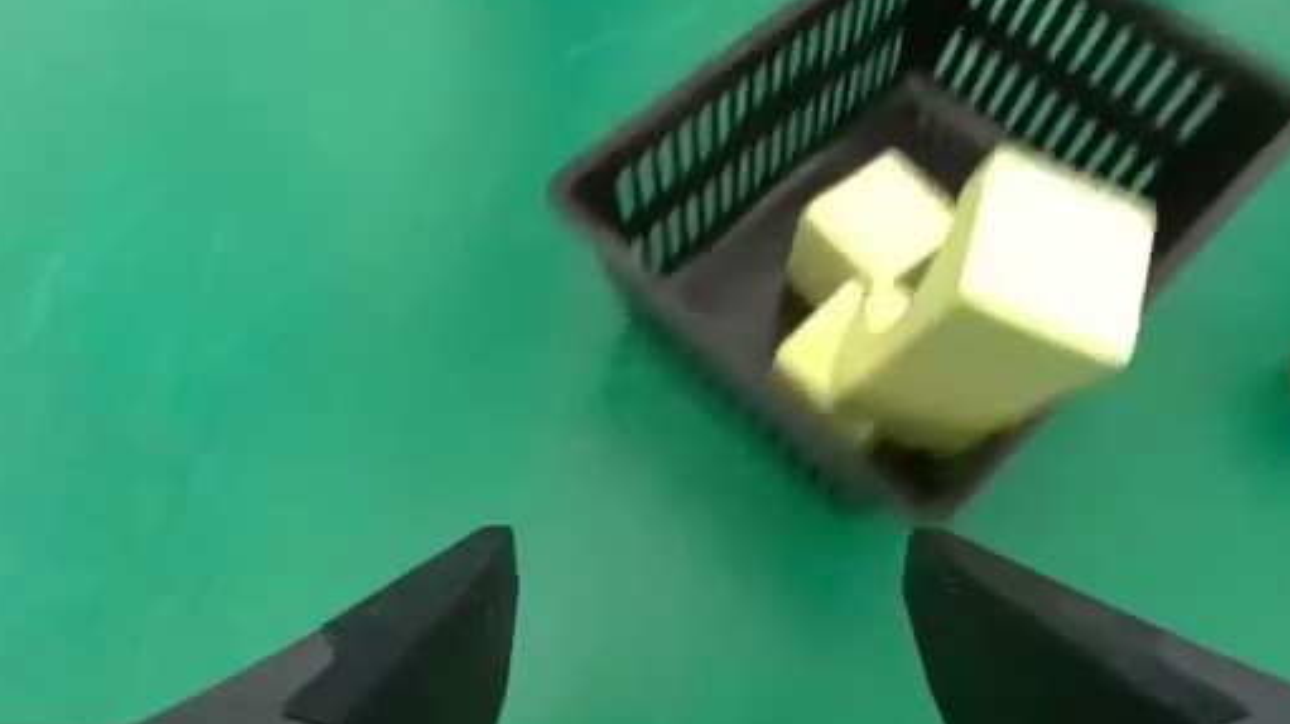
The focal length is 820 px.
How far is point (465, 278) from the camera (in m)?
0.235
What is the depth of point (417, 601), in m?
0.082
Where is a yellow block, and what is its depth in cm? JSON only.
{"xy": [1011, 331], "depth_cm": 12.8}
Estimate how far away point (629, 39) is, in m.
0.271
